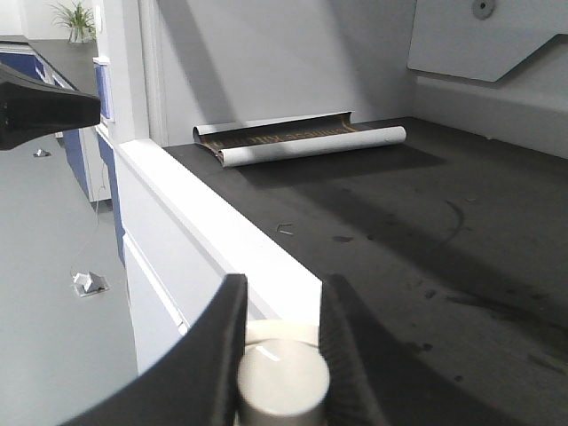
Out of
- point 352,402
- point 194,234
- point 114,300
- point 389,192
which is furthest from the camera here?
point 114,300

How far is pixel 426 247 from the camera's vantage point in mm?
547

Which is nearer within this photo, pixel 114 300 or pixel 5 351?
pixel 5 351

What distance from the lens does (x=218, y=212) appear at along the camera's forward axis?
574 mm

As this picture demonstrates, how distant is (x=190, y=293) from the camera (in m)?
0.665

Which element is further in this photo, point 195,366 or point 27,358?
point 27,358

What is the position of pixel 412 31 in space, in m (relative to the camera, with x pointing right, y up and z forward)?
(0.334, 0.439, 1.149)

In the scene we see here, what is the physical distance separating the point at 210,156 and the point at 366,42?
20.32 inches

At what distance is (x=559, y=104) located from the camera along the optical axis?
0.902 m

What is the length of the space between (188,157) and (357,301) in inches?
30.00

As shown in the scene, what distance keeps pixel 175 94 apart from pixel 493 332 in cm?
69.8

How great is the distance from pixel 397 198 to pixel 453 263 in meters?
0.189

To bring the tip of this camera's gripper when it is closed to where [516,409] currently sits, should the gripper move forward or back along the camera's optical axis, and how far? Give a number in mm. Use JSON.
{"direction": "forward", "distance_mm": 207}

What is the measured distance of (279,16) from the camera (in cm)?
92.9

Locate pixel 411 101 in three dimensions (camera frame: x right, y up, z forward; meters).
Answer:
(0.356, 0.275, 1.231)

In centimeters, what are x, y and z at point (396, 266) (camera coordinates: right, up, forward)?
(12.8, -7.7, 50.1)

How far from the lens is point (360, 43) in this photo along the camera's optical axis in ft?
3.518

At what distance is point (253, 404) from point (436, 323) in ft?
1.279

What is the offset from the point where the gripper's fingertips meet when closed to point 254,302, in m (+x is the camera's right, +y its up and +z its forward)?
(-0.030, -0.072, 0.312)

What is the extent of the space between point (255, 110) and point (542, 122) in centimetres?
61.7

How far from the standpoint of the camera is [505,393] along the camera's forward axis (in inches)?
13.40

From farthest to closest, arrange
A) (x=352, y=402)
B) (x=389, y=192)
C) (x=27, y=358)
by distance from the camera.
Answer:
(x=27, y=358), (x=389, y=192), (x=352, y=402)

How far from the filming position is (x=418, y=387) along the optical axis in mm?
68

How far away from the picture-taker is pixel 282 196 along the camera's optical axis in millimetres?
677

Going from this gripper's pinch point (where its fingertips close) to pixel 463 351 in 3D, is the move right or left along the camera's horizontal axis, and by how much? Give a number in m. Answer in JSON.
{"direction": "right", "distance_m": 0.155}

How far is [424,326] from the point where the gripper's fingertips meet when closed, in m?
0.329

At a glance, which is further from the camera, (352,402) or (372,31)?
(372,31)
